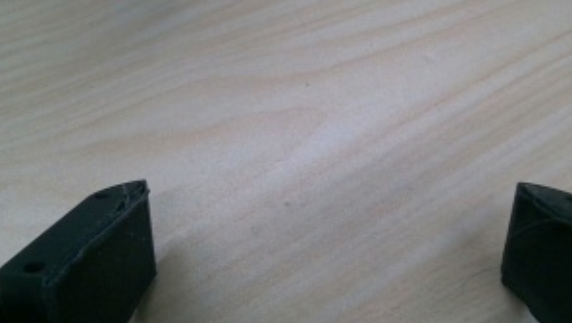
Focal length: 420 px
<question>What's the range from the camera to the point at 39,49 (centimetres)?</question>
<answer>13.8</answer>
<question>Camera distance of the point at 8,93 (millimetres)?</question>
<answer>129</answer>
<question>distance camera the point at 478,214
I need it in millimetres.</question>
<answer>105</answer>
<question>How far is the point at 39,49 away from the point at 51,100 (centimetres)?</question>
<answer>2.4</answer>
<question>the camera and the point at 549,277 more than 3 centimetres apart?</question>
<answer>yes</answer>
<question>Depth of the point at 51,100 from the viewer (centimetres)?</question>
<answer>12.7</answer>
